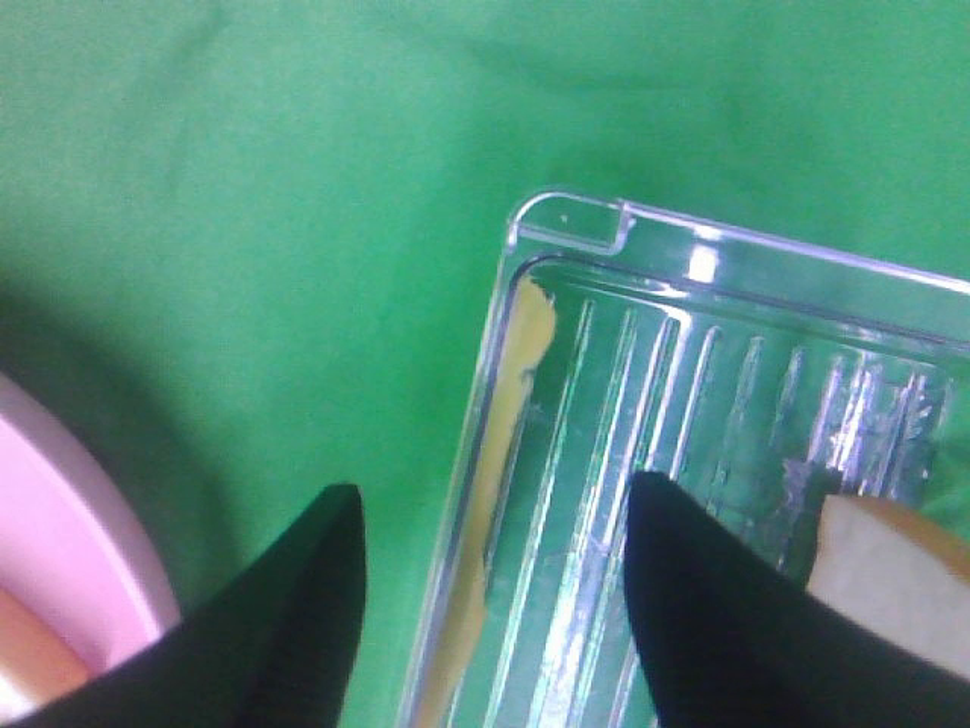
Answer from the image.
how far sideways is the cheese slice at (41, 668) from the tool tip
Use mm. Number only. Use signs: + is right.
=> -99
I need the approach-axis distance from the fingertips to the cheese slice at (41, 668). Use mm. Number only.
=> 35
